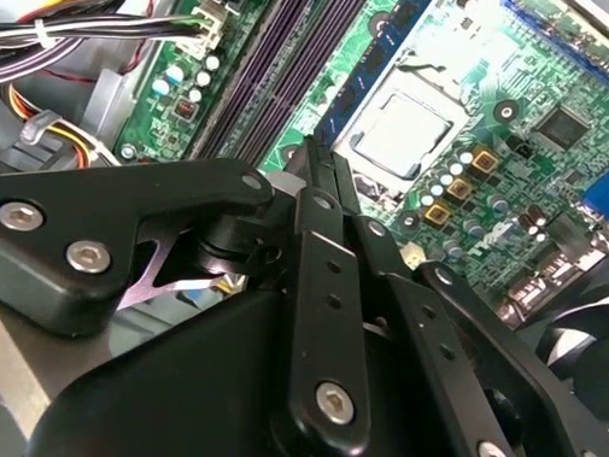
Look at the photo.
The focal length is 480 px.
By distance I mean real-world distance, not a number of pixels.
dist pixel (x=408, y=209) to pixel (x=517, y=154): 2.4 in
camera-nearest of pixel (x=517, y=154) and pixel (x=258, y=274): pixel (x=258, y=274)
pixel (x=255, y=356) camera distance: 3.0 in
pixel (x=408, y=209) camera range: 10.3 in
